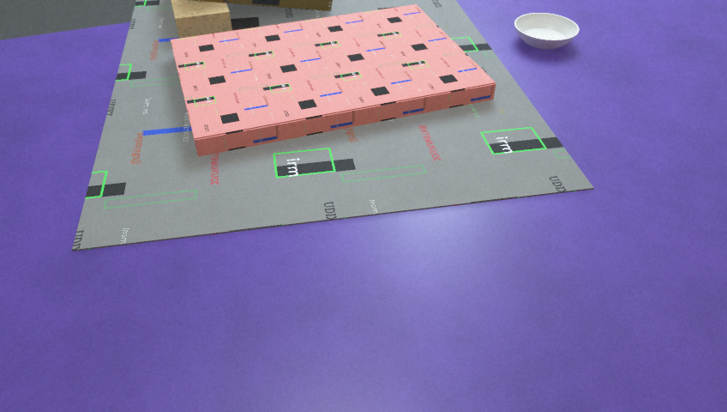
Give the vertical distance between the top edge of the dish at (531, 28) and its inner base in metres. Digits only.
0.012

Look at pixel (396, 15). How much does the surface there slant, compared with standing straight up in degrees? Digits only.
90

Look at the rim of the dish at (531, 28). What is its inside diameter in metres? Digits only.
0.058

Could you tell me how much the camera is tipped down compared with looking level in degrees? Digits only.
41

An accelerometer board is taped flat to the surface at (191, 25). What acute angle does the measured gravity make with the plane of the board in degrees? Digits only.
0

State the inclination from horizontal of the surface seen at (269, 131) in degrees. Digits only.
89

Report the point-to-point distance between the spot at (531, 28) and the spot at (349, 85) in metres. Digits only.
0.224

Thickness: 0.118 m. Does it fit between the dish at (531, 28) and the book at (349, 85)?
No.

